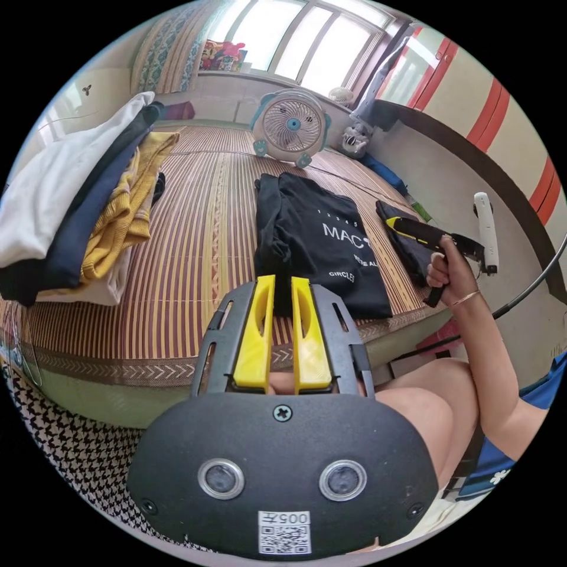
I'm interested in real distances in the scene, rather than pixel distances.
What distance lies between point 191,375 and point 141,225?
7.86 inches

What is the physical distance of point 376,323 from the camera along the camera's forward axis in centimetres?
29.6

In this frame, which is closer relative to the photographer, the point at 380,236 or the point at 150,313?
the point at 150,313

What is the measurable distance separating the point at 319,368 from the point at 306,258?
0.710ft

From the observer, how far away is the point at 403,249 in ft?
1.389

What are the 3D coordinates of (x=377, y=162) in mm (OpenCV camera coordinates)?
(879, -1198, 1174)

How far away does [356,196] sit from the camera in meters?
0.598

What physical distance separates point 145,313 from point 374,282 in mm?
411

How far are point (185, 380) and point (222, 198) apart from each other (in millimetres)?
355

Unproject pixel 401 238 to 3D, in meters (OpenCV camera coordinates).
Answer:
(0.374, -0.161, 0.448)

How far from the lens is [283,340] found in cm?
22.8

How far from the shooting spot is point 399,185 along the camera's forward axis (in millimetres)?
1068

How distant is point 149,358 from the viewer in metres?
0.152

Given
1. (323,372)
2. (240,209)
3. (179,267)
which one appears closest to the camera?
(323,372)

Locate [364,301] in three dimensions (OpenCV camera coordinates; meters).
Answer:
(0.150, 0.025, 0.298)

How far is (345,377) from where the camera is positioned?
0.206ft

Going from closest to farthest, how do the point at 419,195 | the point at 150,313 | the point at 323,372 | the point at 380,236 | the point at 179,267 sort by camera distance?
the point at 323,372, the point at 150,313, the point at 179,267, the point at 380,236, the point at 419,195

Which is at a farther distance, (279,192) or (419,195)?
(419,195)

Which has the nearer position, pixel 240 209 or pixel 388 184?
pixel 240 209

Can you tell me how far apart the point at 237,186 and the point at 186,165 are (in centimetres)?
21.5

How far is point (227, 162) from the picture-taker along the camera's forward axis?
42.7cm

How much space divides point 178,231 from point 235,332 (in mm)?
264

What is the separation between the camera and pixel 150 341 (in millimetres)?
161
